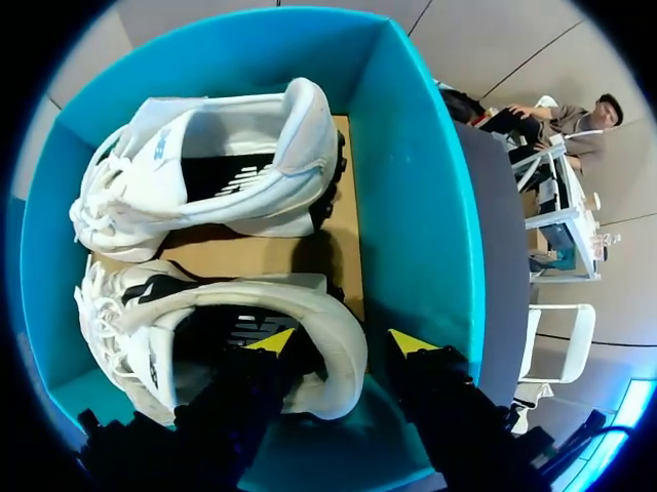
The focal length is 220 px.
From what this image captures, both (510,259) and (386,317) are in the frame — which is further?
(510,259)

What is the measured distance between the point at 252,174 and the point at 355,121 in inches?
4.63

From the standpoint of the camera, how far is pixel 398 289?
0.136 meters

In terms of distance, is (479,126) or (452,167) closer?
(452,167)

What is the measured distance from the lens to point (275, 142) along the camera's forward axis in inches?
5.86

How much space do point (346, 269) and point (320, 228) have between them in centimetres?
4.5

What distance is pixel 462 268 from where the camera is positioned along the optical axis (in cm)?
7.9

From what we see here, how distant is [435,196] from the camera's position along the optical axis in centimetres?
9.3

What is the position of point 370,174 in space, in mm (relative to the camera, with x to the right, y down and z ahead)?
(22, -64, 169)

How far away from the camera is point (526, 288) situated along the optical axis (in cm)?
26.9

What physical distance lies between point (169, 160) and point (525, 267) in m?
0.450

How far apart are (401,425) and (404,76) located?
0.222m

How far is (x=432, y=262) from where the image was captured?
10.0 centimetres

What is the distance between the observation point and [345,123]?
0.212 m

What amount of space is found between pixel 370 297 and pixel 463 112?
1721mm

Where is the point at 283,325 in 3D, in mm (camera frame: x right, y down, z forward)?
(-41, 51, 140)

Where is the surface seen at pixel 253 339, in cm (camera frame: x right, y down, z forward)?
(-6.4, 6.3, 13.7)

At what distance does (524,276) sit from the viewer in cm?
26.9

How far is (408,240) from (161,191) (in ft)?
0.459

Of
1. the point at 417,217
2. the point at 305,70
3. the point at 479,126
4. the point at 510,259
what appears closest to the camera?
the point at 417,217

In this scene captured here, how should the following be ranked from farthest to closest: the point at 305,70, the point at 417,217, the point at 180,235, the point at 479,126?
the point at 479,126 > the point at 180,235 > the point at 305,70 > the point at 417,217

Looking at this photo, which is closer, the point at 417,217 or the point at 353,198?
the point at 417,217

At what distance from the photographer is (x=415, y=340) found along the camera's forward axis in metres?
0.093
